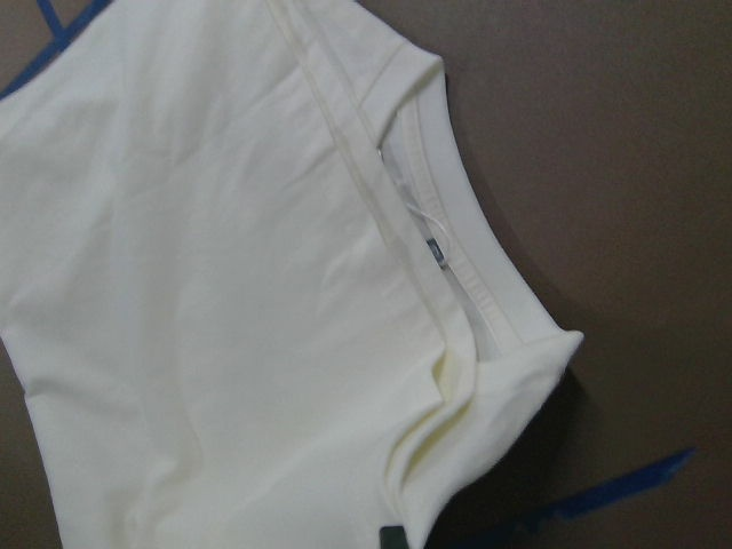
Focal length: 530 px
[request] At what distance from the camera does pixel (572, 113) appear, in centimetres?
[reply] around 25.3 cm
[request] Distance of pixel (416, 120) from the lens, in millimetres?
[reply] around 276 mm
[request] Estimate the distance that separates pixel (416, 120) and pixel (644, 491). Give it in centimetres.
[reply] around 21.0 cm
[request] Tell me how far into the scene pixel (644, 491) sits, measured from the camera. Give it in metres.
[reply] around 0.244 m
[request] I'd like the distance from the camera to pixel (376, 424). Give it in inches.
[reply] around 10.3 in
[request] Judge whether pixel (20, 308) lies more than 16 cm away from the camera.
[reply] yes
